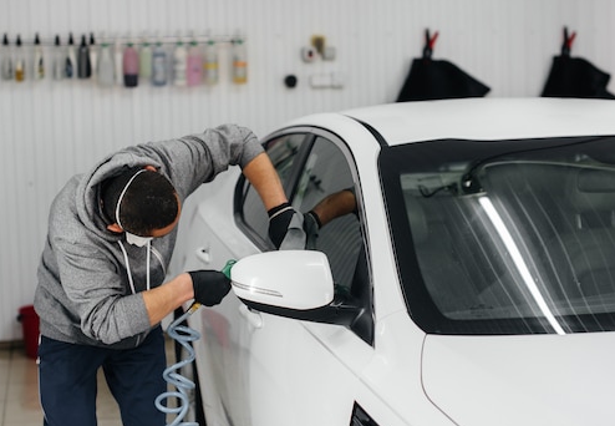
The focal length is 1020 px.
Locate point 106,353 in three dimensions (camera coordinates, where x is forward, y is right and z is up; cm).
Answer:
(306, -60, -42)

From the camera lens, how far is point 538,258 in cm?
218

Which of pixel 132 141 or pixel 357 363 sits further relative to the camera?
pixel 132 141

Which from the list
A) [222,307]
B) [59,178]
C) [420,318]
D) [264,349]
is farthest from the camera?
[59,178]

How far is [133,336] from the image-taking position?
2968 millimetres

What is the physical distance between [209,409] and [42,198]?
2.79 metres

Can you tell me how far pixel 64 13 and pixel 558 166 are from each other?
387cm

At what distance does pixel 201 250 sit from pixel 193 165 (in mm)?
501

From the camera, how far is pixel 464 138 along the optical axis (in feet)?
8.25

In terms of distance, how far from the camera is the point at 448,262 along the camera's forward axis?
219 centimetres

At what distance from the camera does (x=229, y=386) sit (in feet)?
9.62

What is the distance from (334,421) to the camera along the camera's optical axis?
6.67ft

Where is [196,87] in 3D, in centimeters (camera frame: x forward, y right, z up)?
(585, -64, 71)

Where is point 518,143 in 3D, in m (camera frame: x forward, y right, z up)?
(2.49, 0.52, 0.17)

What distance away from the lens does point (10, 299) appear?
580 centimetres

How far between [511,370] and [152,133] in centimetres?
424

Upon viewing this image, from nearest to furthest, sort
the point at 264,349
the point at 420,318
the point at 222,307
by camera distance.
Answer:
1. the point at 420,318
2. the point at 264,349
3. the point at 222,307

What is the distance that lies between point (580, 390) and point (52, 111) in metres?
4.48

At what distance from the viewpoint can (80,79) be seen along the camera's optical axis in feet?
18.6

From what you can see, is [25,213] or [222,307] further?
[25,213]

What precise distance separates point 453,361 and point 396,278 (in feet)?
0.98

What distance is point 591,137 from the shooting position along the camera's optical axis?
2513mm
